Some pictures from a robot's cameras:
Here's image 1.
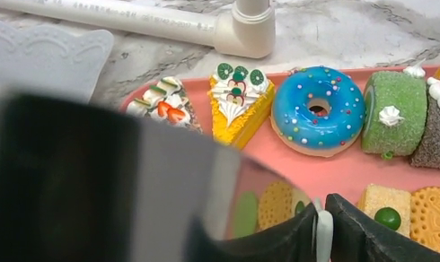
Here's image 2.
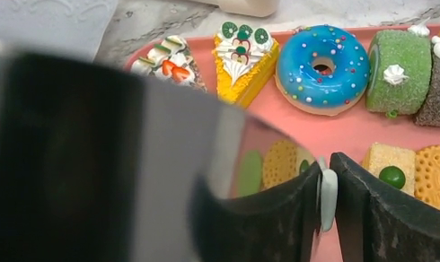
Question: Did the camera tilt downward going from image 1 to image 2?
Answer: yes

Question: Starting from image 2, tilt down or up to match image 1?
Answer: up

